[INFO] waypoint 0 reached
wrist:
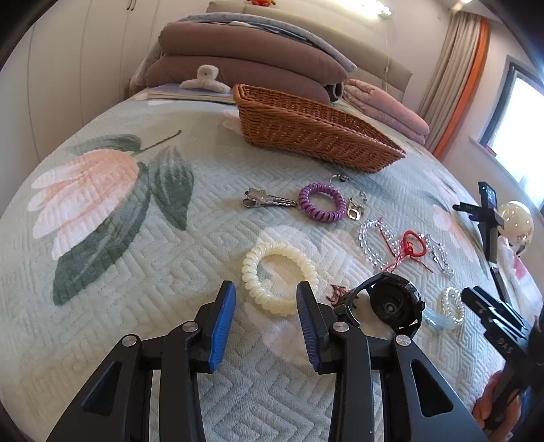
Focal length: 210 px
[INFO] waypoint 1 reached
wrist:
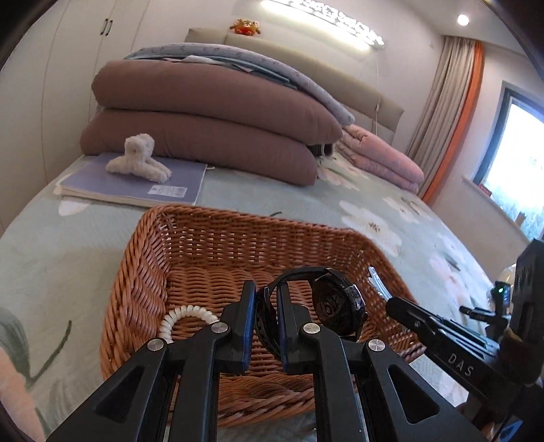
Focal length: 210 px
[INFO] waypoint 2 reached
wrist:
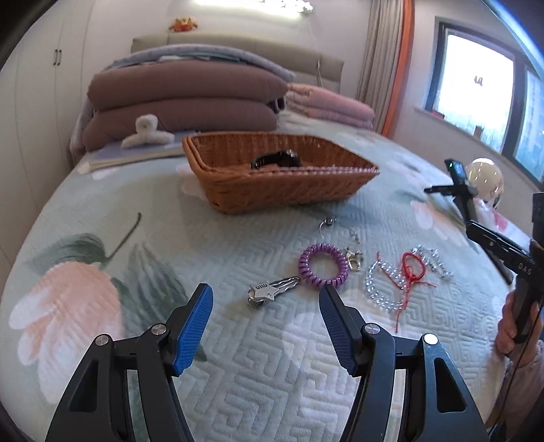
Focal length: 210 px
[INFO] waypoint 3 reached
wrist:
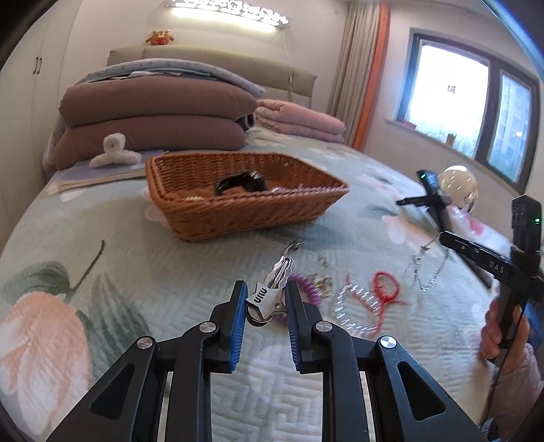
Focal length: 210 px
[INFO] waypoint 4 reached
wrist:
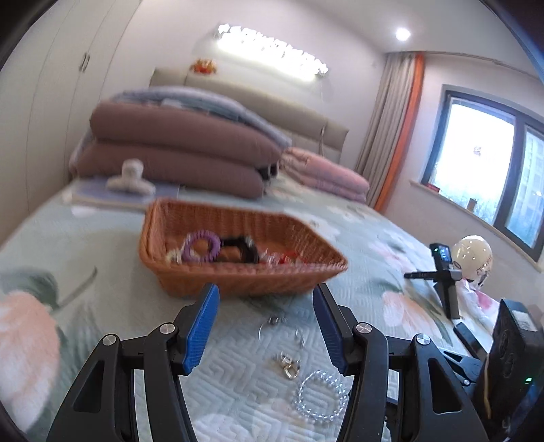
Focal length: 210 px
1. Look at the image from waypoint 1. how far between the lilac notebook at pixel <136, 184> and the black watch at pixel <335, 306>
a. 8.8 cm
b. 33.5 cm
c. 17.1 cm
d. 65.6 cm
b
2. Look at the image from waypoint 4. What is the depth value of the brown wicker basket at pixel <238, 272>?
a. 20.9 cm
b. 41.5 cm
a
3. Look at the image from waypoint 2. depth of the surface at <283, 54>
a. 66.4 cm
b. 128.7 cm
b
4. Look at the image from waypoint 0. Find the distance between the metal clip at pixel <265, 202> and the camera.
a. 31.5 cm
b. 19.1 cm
b
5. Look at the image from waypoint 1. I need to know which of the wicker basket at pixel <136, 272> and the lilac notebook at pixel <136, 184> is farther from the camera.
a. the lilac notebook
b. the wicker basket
a
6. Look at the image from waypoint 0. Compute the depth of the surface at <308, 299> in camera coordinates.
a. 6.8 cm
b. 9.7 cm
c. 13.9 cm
b
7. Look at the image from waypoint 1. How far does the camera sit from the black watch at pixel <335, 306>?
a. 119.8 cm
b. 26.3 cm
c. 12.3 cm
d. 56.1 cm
c
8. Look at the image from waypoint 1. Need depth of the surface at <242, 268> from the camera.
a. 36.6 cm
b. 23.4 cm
b
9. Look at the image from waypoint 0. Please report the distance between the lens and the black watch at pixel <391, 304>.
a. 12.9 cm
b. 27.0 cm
a
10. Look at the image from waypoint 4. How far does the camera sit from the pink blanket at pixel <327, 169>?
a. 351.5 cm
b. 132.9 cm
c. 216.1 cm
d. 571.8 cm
b
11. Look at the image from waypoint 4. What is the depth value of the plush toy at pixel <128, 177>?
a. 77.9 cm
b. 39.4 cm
b
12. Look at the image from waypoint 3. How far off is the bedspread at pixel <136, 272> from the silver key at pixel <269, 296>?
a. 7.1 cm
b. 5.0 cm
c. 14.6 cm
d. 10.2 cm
c
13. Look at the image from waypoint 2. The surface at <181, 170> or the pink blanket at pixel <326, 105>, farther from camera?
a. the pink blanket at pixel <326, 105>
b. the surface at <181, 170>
a
